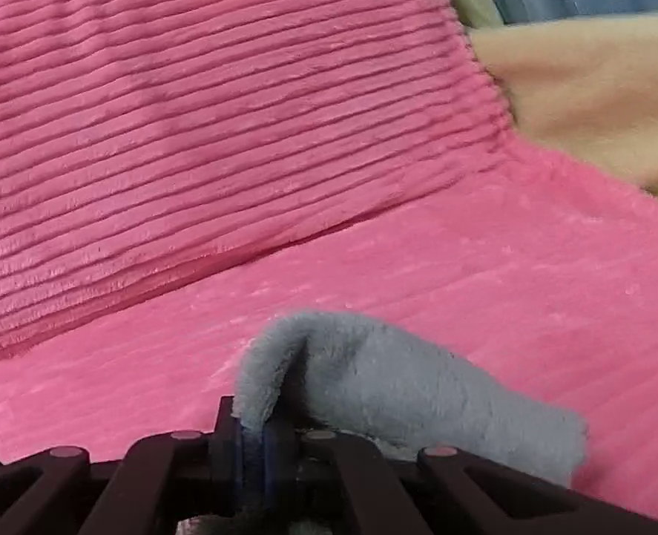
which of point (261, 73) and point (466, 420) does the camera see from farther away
Point (261, 73)

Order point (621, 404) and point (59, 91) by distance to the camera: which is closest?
Point (621, 404)

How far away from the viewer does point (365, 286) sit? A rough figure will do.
41cm

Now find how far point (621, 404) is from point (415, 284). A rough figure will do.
19cm

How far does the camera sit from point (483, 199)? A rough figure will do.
51cm

